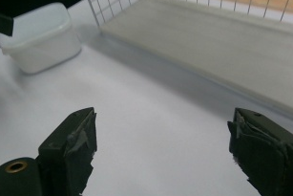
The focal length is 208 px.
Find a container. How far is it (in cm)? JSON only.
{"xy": [41, 35], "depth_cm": 33.4}
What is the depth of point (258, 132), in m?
0.079
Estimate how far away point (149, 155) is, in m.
0.239
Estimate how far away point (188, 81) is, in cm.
29.6
